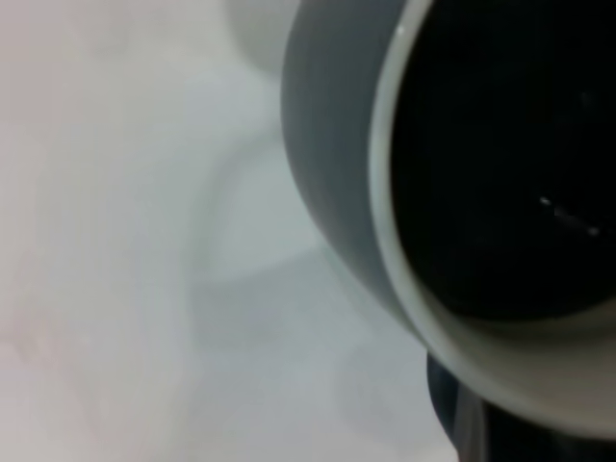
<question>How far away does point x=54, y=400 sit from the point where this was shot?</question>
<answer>Approx. 19.0cm</answer>
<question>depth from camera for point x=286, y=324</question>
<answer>Approx. 18.9cm</answer>
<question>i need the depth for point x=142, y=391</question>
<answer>Approx. 19.1cm</answer>
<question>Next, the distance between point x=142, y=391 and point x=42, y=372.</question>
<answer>Approx. 3.1cm</answer>
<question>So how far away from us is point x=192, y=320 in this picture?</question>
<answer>Approx. 18.6cm</answer>
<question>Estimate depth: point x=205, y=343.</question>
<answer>Approx. 18.8cm</answer>
